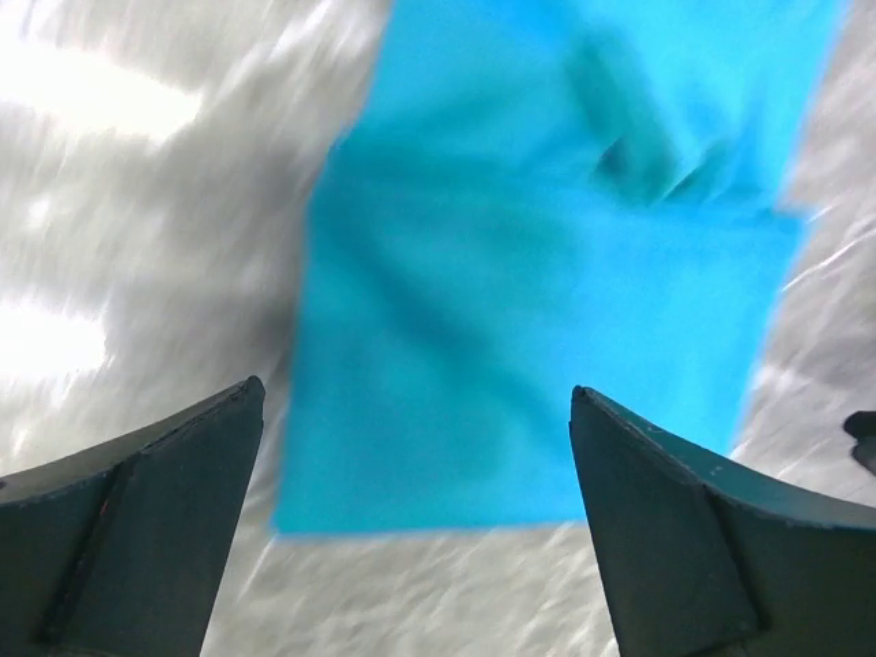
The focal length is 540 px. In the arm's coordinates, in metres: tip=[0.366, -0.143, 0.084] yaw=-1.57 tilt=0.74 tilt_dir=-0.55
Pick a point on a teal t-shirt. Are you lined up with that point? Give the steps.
Teal t-shirt: at (549, 301)
Spot straight below the gripper: (347, 334)
Offset right in the image ≈ 0.094 m
Offset up in the image ≈ 0.006 m
Image right, in the arm's axes = (cos(yaw), sin(yaw)) = (cos(-1.57), sin(-1.57)) = (0.001, -1.000)
Image up, in the arm's axes = (-sin(yaw), cos(yaw)) = (1.000, 0.001)
Move = offset right × image right + offset up × image up = 0.094 × (0.001, -1.000) + 0.006 × (1.000, 0.001) = (0.006, -0.094) m
Goal = tip + move = (0.366, -0.143) + (0.006, -0.094) = (0.372, -0.237) m
Length of the move = √(0.006² + (-0.094)²) = 0.094 m
Lined up (within 0.02 m)? 0.094 ≥ 0.02, so no
